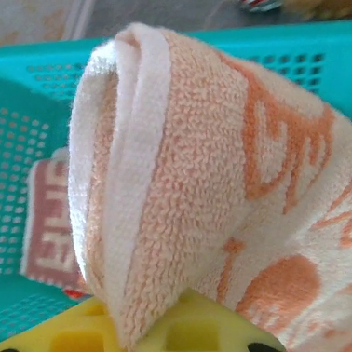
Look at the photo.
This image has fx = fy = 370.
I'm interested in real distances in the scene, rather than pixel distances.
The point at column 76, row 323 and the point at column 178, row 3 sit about three hundred ninety-six millimetres from each other.
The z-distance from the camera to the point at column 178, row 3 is three hundred ninety-nine millimetres.
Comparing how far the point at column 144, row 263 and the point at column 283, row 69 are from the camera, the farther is the point at column 283, row 69.
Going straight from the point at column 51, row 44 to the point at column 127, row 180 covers two hundred seventy-seven millimetres.
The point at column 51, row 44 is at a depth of three hundred one millimetres.
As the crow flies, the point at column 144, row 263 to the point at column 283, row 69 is two hundred forty-eight millimetres.
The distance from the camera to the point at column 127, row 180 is sixty-nine millimetres.
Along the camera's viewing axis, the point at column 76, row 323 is seventy millimetres out.
